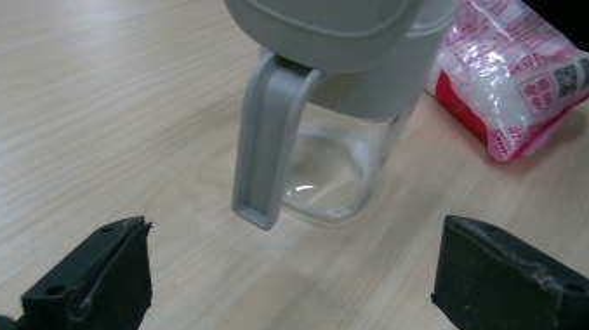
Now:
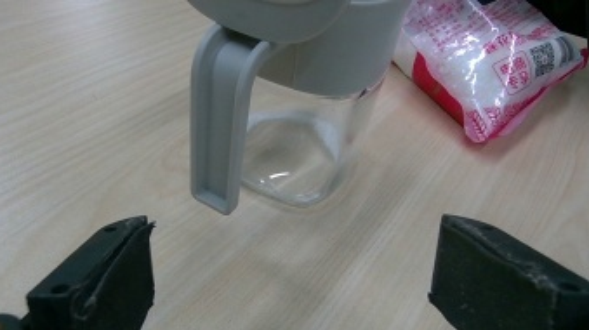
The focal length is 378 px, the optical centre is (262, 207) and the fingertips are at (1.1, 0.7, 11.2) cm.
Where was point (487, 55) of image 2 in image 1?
[512, 76]
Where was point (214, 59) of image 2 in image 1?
[266, 85]
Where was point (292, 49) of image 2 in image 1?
[338, 75]
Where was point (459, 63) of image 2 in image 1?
[483, 83]
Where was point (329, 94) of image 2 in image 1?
[367, 118]
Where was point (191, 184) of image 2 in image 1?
[233, 200]
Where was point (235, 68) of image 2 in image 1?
[287, 94]
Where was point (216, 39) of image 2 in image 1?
[268, 66]
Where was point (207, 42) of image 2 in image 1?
[261, 69]
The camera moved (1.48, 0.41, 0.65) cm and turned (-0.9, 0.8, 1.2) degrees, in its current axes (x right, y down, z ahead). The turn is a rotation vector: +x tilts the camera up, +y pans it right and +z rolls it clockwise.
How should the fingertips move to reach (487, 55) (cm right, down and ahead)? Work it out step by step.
In image 1: (512, 76)
Lens distortion: small
With the camera's turn undone = (512, 76) rotated by (0.9, -0.8, -1.2) degrees = (503, 65)
Disparity in x = 503 - 487 = 16 px
Pixels from centre = 503 - 262 = 241 px
Depth = (focal length * move right - pixels from centre * move ahead) / disparity = (378 * 1.48 - 241 * 0.65) / 16 = (559.44 - 156.65) / 16 = 402.79 / 16 = 25.2 cm
Right of the camera ~ 15.3 cm
Down from the camera ~ -10.2 cm
Offset = (right, down, depth) - fingertips = (15.3, -10.2, 25.2) - (1.1, 0.7, 11.2) = (14.2, -10.9, 14.0) cm
If I closed now, would that point be between the fingertips? no
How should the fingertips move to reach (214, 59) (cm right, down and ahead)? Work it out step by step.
In image 1: (266, 85)
Lens distortion: small
With the camera's turn undone = (266, 85) rotated by (0.9, -0.8, -1.2) degrees = (258, 78)
Disparity in x = 258 - 214 = 44 px
Pixels from centre = 258 - 262 = -4 px
Depth = (focal length * move right - pixels from centre * move ahead) / disparity = (378 * 1.48 - (-4) * 0.65) / 44 = (559.44 - (-2.6)) / 44 = 562.04 / 44 = 12.8 cm
Right of the camera = (x - centre x) * depth / focal length = (214 - 262) * 12.8 / 378 = -1.6 cm
Down from the camera = (y - centre y) * depth / focal length = (59 - 207) * 12.8 / 378 = -5.0 cm
Offset = (right, down, depth) - fingertips = (-1.6, -5.0, 12.8) - (1.1, 0.7, 11.2) = (-2.7, -5.7, 1.6) cm
If I closed now, would that point be between the fingertips? no
